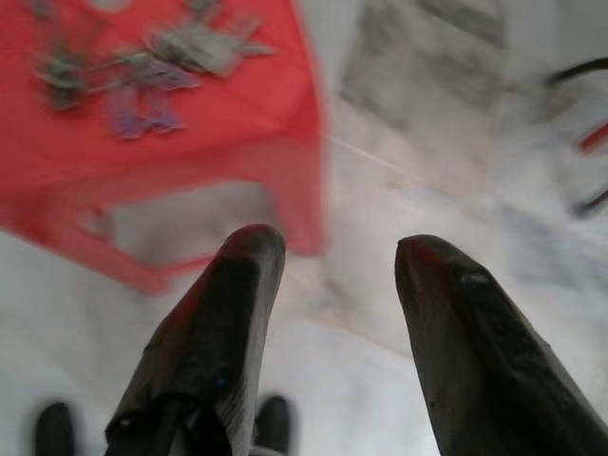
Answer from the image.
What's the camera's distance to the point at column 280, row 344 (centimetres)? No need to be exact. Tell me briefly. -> Depth: 65 cm.
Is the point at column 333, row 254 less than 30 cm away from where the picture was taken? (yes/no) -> No.
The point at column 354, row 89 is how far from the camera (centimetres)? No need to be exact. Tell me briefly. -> Around 81 cm.
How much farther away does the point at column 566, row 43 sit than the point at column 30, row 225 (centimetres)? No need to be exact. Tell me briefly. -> Around 61 cm, I think.
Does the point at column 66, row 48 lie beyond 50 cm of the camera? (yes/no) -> No.
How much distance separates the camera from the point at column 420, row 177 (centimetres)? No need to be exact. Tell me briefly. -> It's 78 cm away.
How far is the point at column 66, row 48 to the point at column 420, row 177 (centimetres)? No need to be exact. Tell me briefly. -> Just about 66 cm.
